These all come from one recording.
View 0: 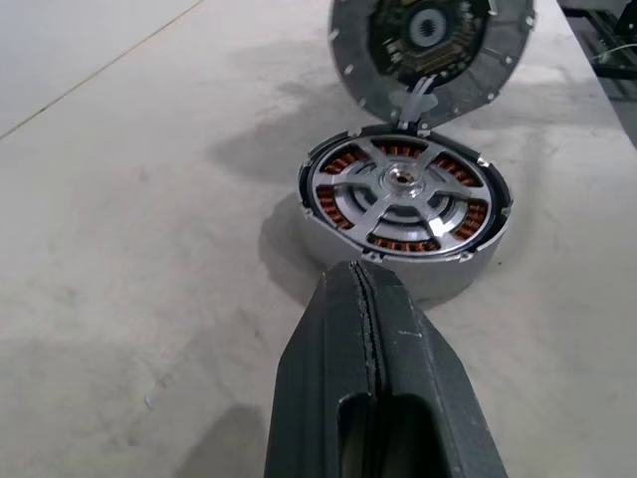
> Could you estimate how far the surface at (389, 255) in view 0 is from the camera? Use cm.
13.1 centimetres from the camera.
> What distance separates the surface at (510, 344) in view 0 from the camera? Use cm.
Roughly 13.5 centimetres.
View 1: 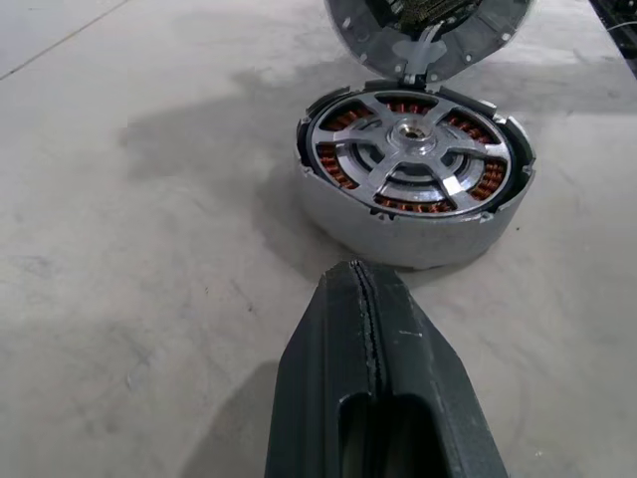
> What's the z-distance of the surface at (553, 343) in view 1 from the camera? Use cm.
About 11.7 centimetres.
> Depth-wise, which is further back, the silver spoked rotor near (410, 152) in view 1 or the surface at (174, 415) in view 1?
I think the silver spoked rotor near (410, 152) in view 1.
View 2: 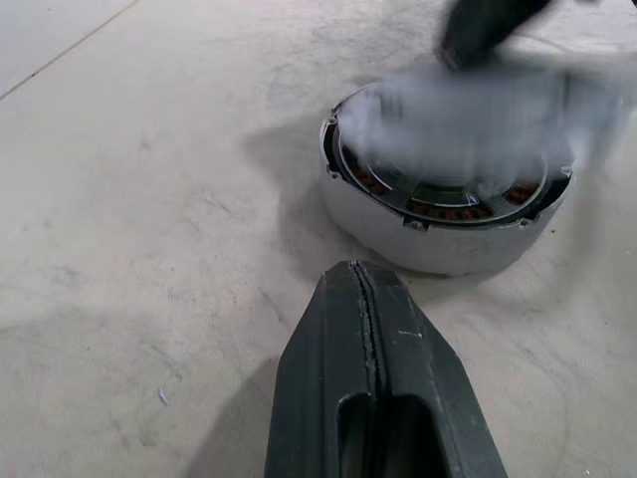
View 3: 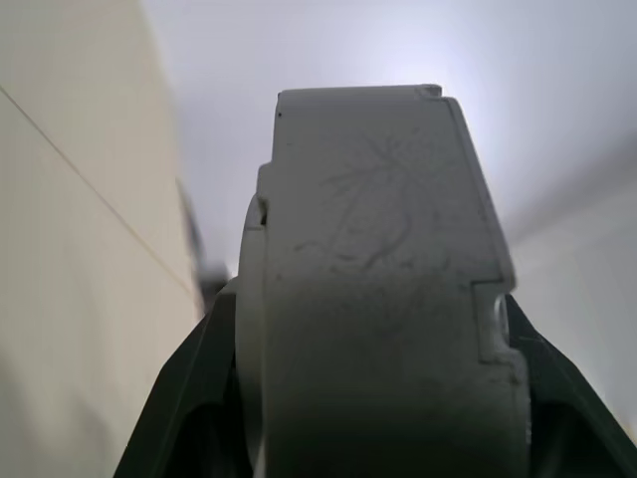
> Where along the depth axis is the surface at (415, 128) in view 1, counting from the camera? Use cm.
Roughly 14.3 centimetres from the viewpoint.
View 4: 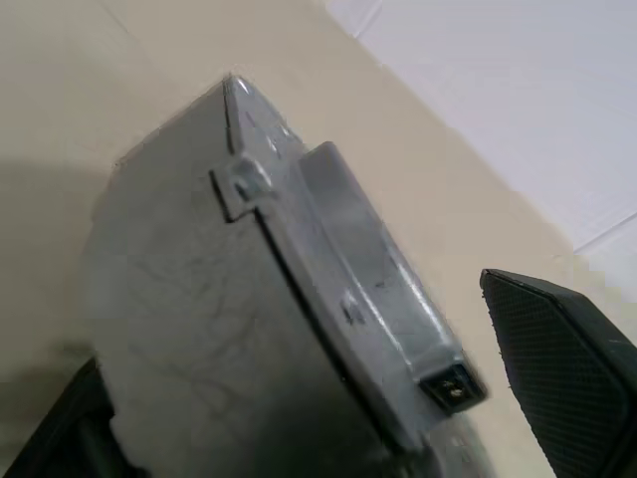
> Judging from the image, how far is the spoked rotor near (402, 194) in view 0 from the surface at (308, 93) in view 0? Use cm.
Close to 14.1 centimetres.
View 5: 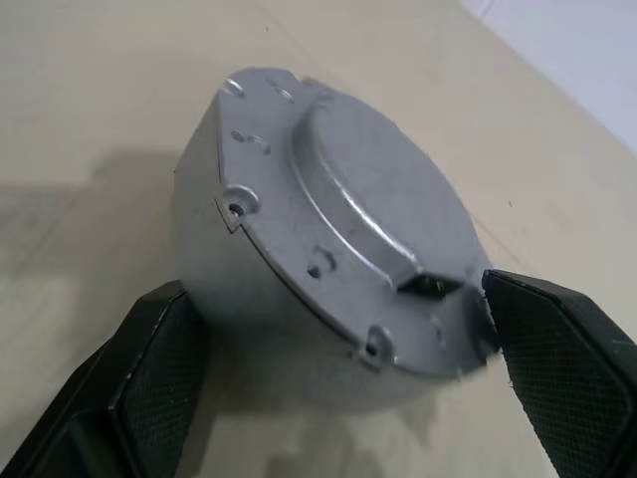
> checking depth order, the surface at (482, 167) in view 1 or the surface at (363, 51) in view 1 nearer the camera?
The surface at (482, 167) in view 1, by the look of it.
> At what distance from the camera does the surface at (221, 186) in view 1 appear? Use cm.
The surface at (221, 186) in view 1 sits about 16.2 centimetres away.
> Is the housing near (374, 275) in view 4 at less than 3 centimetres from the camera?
no
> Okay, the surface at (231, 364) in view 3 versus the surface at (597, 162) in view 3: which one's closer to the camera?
The surface at (231, 364) in view 3 is closer to the camera.
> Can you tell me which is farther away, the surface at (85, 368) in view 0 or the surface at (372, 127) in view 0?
The surface at (372, 127) in view 0 is more distant.
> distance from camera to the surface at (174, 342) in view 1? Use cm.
The depth is 11.9 centimetres.
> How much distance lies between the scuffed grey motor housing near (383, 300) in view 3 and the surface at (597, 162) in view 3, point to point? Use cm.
I'd say 111.2 centimetres.
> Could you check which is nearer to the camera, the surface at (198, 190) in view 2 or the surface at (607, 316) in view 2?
The surface at (607, 316) in view 2 is closer.
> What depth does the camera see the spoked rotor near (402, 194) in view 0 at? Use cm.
14.9 centimetres or so.
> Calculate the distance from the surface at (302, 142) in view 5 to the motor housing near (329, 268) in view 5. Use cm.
Around 3.1 centimetres.
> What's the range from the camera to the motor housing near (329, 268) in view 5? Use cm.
Roughly 7.0 centimetres from the viewpoint.
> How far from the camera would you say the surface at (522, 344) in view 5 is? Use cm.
It's about 8.4 centimetres away.
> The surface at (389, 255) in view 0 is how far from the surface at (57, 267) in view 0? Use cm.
Somewhere around 13.3 centimetres.
